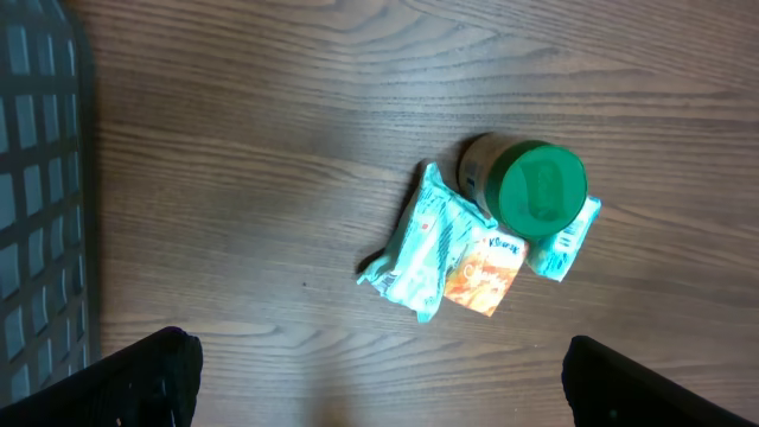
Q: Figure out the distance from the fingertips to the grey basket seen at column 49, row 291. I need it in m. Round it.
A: around 0.24 metres
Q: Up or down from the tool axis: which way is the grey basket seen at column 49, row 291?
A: down
